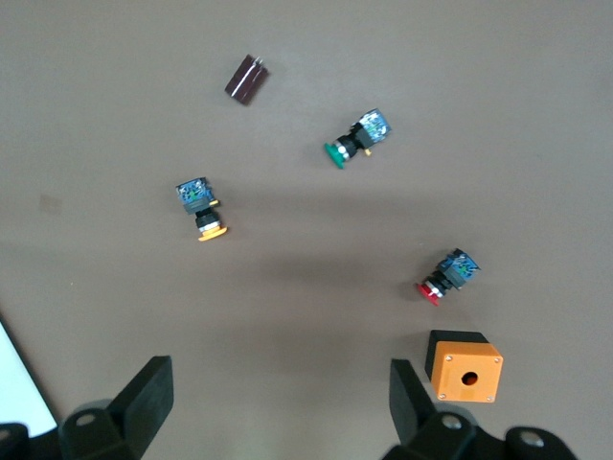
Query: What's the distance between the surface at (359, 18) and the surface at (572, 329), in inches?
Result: Best guess: 20.4 inches.
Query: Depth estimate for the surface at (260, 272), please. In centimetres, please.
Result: Close to 52.0 centimetres.
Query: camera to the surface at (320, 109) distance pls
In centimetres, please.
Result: 46.5 centimetres from the camera.
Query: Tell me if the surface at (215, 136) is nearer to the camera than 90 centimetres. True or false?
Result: True
